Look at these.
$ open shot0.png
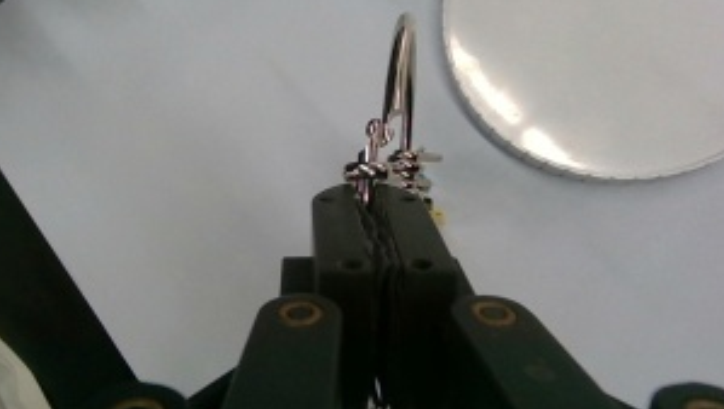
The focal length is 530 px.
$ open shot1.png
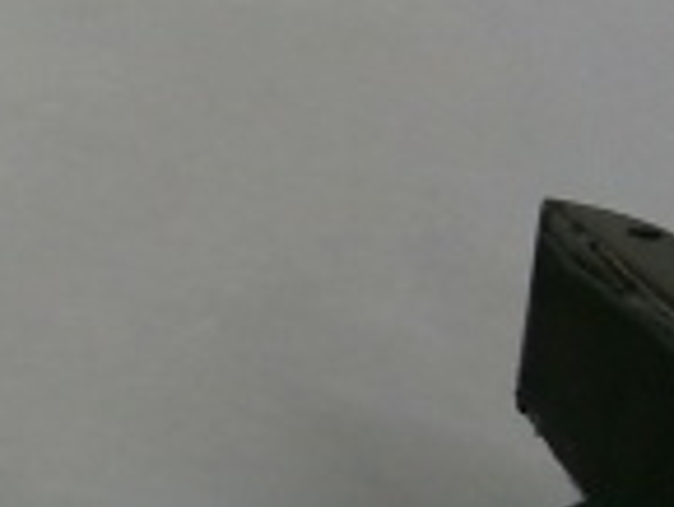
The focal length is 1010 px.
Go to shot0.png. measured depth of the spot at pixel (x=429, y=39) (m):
0.29
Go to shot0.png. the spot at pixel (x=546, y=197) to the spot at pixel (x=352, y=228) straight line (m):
0.20
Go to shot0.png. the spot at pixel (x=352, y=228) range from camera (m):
0.10
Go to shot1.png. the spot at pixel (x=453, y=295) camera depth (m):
0.15
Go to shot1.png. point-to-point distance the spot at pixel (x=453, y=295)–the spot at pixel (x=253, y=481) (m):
0.04
